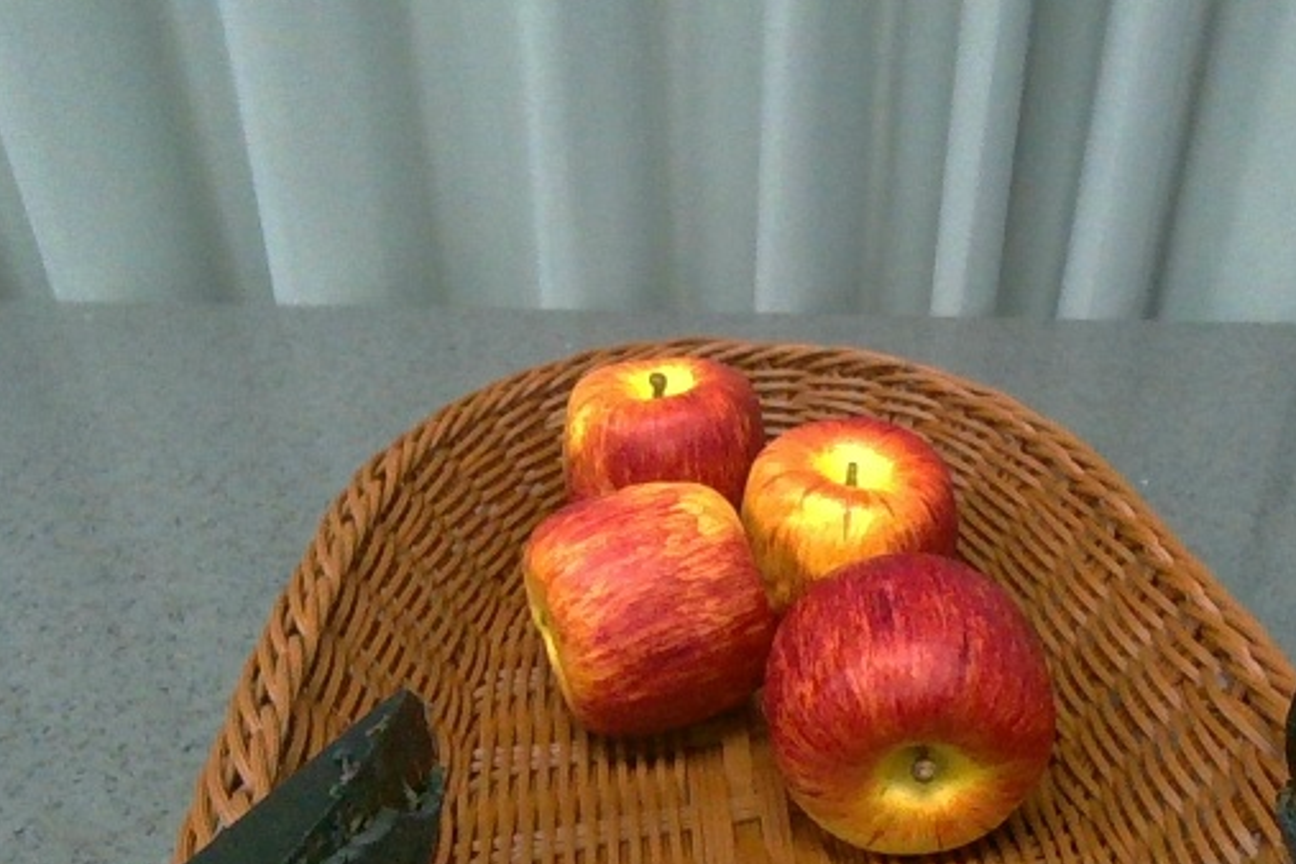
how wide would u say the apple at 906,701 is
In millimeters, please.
Around 64 mm.
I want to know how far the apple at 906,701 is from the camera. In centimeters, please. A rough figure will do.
Around 22 cm.
